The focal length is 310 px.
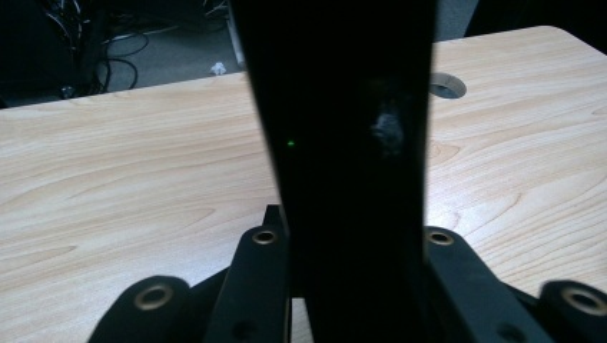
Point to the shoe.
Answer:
(344, 143)

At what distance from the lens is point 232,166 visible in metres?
0.270

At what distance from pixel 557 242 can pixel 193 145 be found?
309 mm

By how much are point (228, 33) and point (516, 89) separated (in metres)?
1.544

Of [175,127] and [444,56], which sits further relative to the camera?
[444,56]

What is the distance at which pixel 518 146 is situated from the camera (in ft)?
0.980

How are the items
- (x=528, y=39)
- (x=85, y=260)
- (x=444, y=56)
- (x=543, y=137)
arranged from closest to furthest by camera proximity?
(x=85, y=260) → (x=543, y=137) → (x=444, y=56) → (x=528, y=39)

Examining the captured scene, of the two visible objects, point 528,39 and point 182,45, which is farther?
point 182,45

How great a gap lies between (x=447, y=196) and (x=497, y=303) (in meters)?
0.222

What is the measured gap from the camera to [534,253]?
0.755ft

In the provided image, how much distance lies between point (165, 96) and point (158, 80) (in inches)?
46.96

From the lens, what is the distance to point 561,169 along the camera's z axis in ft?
0.928

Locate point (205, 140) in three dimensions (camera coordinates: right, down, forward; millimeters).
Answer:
(-91, -29, 287)

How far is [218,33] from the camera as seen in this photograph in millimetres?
1611

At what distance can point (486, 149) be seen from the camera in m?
0.295

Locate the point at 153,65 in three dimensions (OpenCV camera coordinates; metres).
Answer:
(-0.694, -0.497, 1.430)

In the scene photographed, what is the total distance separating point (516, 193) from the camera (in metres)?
0.264

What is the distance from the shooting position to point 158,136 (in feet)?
0.946
